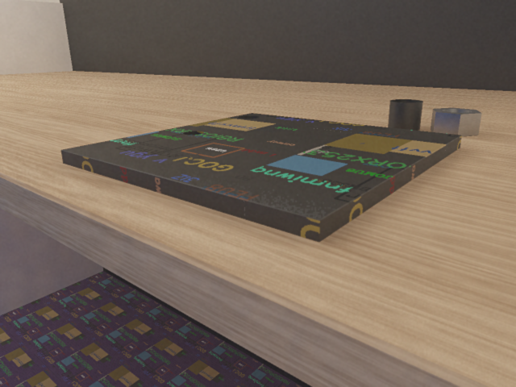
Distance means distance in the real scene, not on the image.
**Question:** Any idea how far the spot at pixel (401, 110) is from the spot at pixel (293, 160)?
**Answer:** 18 cm.

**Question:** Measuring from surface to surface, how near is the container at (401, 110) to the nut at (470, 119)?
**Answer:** 1 cm.

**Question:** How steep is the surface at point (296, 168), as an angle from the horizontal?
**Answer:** 0°.

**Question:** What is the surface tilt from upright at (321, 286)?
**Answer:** 90°.

